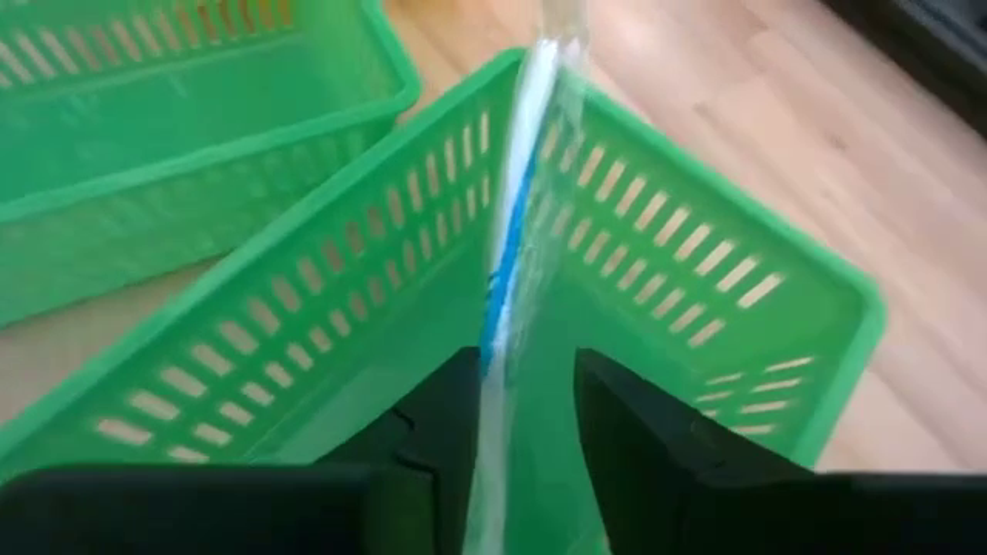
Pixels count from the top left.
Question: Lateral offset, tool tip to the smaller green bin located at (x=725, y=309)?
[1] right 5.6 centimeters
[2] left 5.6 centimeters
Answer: [1] right 5.6 centimeters

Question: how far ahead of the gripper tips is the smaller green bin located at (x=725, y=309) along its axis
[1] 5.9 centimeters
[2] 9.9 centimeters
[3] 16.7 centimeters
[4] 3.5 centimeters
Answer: [4] 3.5 centimeters

